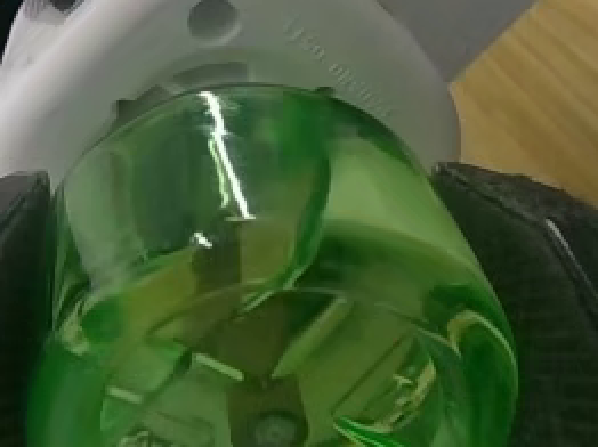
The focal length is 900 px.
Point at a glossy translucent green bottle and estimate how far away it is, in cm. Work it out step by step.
Pixel: (277, 386)
Edges: (55, 309), (514, 369)
Apparent size = sqrt((514 - 55)**2 + (369 - 309)**2) = 463 px
Physical size ~ 3.9 cm
Distance from the camera = focal length * physical size / apparent size = 900 * 3.9 / 463 = 7.6 cm
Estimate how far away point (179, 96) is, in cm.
9.3
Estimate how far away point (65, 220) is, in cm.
8.7
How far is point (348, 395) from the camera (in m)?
0.078
